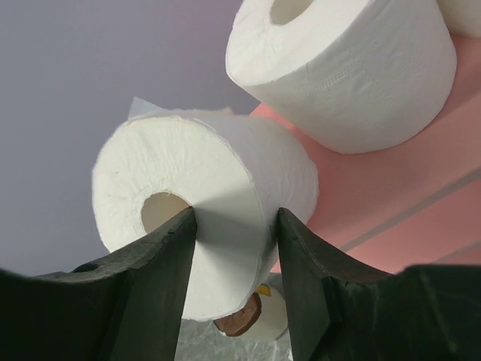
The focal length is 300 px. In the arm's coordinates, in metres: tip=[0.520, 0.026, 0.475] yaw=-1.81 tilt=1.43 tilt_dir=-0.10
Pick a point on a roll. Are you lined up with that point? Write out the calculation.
Roll: pixel (358, 71)
Going straight down, the gripper lands at: (235, 215)
Gap right in the picture ≈ 0.069 m
Gap up in the picture ≈ 0.060 m
Picture right, in the arm's axes = (cos(yaw), sin(yaw)) = (cos(-1.81), sin(-1.81)) = (-0.237, -0.972)
Picture up, in the arm's axes = (-sin(yaw), cos(yaw)) = (0.972, -0.237)
Move = gap right × picture right + gap up × picture up = 0.069 × (-0.237, -0.972) + 0.060 × (0.972, -0.237) = (0.042, -0.081) m
New position = tip + move = (0.520, 0.026) + (0.042, -0.081) = (0.562, -0.055) m
Distance to move = √(0.042² + (-0.081)²) = 0.091 m
Lined up (within 0.02 m)? 0.091 ≥ 0.02, so no
